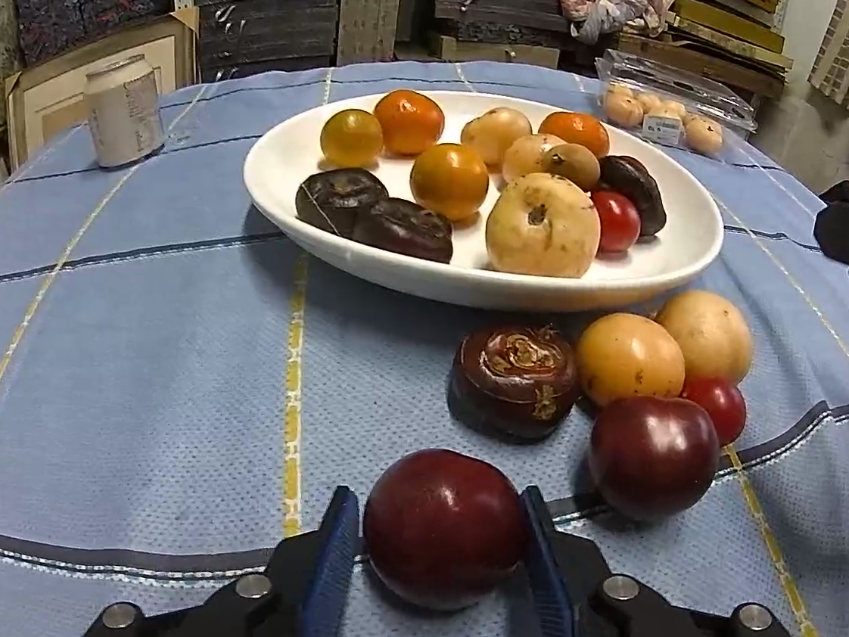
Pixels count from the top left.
Prompt: If the camera panned right, would the white plate at (287,153)'s distance from the centre of the view grow?
Response: yes

Prompt: Could the gripper sweep through the whole left half of the photo and hit the part of the white plate at (287,153)?
Response: yes

